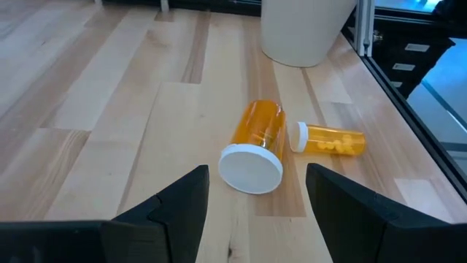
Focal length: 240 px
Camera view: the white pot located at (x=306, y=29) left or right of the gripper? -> right
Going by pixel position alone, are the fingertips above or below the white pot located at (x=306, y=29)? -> In the image, the fingertips are below the white pot located at (x=306, y=29).
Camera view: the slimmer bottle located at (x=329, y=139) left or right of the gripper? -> right
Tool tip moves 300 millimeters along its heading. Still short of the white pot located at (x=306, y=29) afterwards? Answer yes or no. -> no
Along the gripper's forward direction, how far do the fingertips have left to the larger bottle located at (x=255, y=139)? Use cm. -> About 6.0 centimeters along the axis.
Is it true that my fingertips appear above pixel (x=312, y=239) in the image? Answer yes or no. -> Yes.
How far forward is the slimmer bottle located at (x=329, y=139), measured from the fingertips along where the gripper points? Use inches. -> That'd be 3.8 inches.
